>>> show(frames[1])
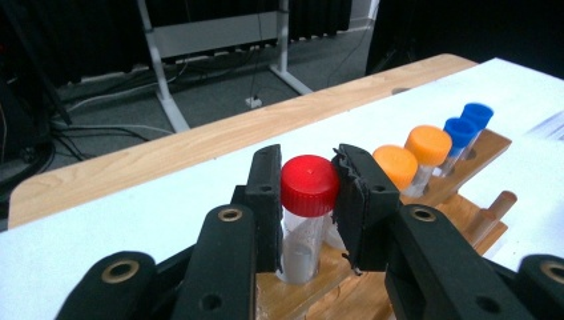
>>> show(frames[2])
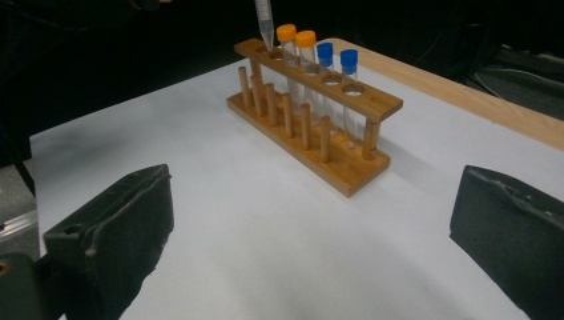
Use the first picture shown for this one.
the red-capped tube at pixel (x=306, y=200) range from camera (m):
0.087
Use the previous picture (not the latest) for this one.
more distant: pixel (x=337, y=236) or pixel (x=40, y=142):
pixel (x=40, y=142)
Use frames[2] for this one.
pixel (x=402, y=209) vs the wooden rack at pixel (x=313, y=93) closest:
pixel (x=402, y=209)
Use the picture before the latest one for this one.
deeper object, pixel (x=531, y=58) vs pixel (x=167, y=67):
pixel (x=167, y=67)
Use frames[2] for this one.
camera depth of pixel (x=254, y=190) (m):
0.313
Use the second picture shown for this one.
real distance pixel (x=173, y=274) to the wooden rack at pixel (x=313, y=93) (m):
0.227
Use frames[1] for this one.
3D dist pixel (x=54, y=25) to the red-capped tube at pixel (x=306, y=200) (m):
2.015
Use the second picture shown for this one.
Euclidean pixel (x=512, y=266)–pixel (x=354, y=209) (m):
0.216
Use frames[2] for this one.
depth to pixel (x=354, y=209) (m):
0.284
